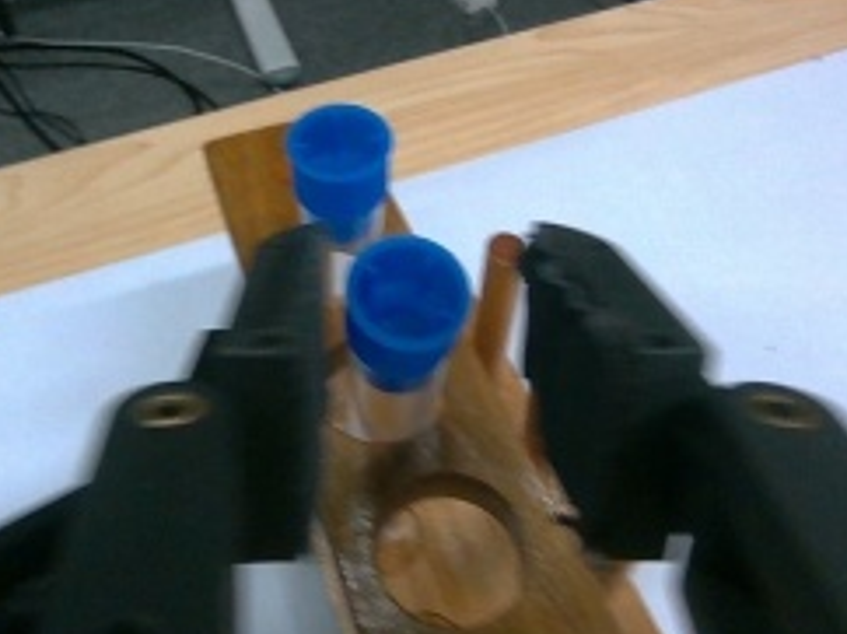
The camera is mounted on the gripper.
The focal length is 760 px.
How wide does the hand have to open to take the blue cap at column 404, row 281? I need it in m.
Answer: About 0.012 m.
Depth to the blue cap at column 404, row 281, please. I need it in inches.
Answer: About 3.3 in.
